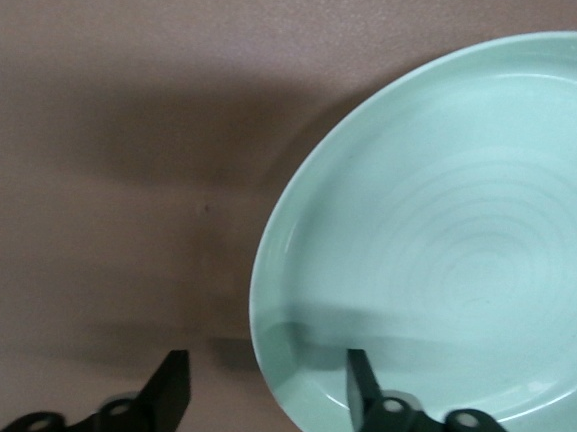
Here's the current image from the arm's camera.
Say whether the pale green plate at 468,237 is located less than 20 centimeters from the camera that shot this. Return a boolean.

true

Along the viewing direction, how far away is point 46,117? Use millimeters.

128 millimeters

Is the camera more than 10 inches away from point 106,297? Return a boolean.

false

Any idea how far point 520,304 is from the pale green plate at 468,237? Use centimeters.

4.1 centimeters

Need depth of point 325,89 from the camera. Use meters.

0.128 meters

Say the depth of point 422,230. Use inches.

5.8 inches

